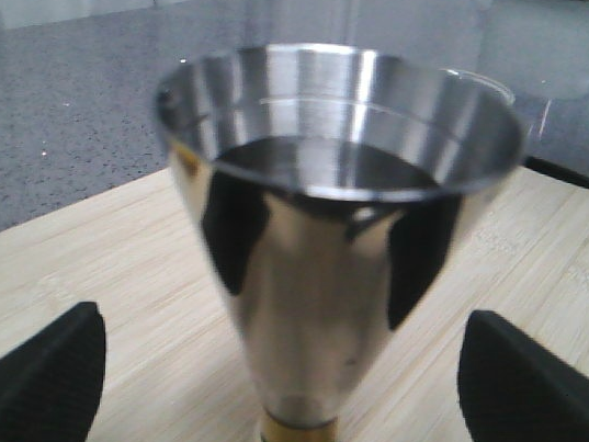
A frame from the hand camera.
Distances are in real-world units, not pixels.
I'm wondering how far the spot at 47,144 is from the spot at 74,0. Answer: From the spot at 74,0 to the spot at 47,144 it is 294 millimetres.
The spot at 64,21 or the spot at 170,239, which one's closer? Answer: Looking at the spot at 170,239 and the spot at 64,21, what sits nearer the lens is the spot at 170,239.
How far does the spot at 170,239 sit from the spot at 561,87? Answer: Going straight from the spot at 561,87 to the spot at 170,239 covers 408 millimetres.
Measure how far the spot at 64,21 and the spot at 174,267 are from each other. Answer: In the real scene, the spot at 64,21 and the spot at 174,267 are separated by 427 millimetres, point to point.
